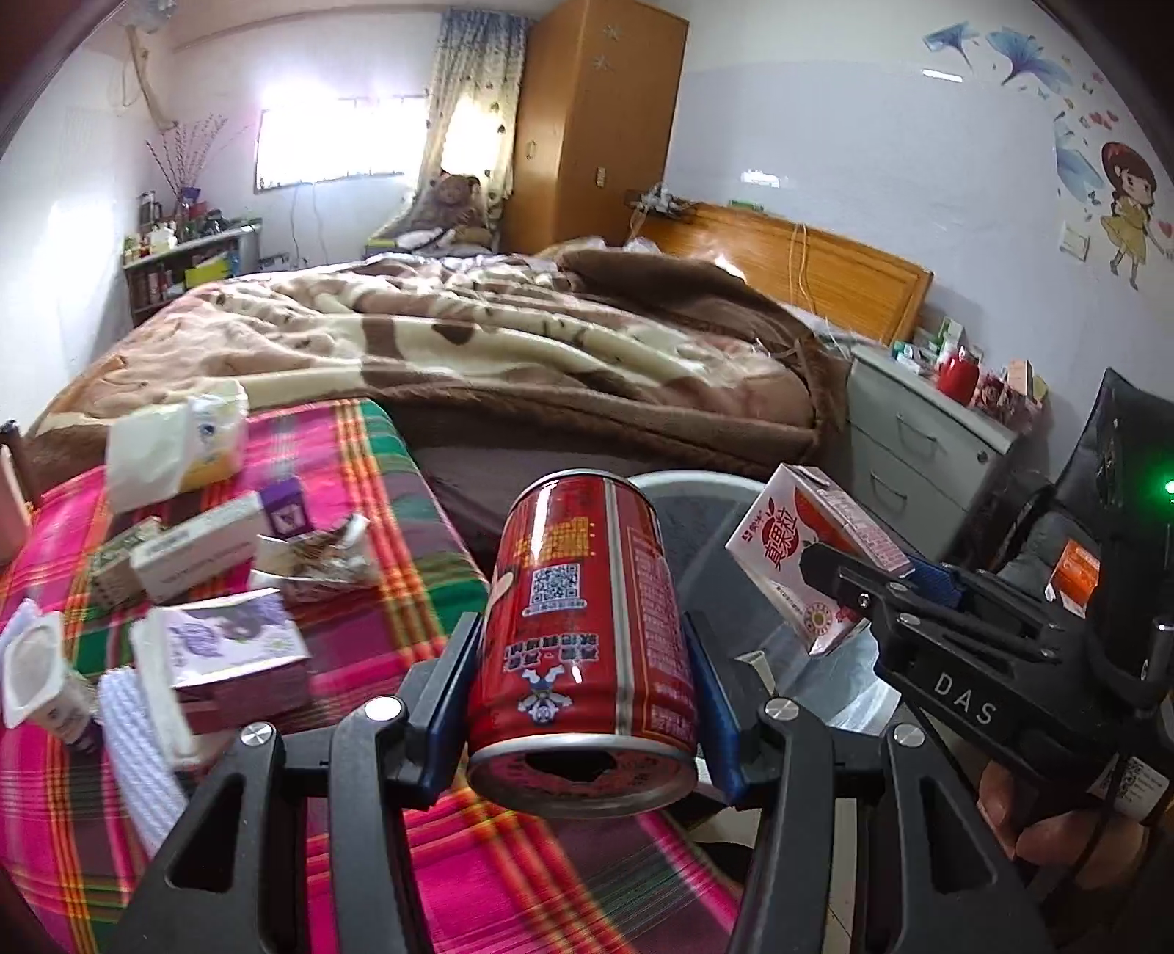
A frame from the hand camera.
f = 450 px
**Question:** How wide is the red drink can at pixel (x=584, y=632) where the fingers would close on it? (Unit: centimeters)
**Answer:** The red drink can at pixel (x=584, y=632): about 4.5 centimeters.

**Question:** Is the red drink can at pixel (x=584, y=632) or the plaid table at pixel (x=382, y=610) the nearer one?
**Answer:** The red drink can is in front.

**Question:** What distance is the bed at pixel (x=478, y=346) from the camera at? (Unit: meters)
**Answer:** Roughly 0.664 meters from the viewpoint.

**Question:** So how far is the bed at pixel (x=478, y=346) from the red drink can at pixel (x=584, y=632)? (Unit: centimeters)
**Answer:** That's roughly 66.1 centimeters.

